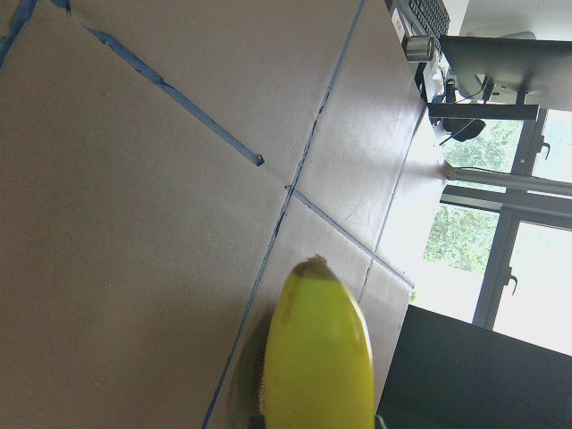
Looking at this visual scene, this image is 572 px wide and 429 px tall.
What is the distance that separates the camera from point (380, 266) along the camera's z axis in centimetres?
100.6

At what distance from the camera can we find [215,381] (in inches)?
22.21

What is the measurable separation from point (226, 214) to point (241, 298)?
5.17 inches

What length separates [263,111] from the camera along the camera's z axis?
535mm

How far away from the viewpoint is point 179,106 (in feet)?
1.396

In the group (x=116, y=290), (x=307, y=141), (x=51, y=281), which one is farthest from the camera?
(x=307, y=141)

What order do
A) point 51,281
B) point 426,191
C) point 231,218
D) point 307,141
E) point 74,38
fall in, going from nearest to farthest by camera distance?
1. point 74,38
2. point 51,281
3. point 231,218
4. point 307,141
5. point 426,191

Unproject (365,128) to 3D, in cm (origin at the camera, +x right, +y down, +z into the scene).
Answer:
(14.9, -16.8, 78.8)

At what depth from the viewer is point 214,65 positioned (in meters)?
0.454

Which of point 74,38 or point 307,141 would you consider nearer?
point 74,38

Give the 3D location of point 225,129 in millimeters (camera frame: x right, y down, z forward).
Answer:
(-71, -103, 486)

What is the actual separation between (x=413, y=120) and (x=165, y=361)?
31.01 inches

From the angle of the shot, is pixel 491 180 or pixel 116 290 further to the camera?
pixel 491 180

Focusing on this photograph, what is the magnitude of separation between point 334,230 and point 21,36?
22.42 inches

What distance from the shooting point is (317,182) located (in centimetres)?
68.3

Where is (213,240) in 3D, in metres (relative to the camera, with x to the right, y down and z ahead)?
(-0.089, 0.029, 0.506)

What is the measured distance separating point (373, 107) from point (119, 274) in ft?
1.899

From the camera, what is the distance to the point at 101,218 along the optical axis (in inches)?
14.91

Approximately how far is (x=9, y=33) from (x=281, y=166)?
36.1 cm

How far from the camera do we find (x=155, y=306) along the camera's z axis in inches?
17.74

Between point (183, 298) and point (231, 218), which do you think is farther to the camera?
point (231, 218)

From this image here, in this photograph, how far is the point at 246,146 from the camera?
521 mm

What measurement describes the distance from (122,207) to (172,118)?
103mm
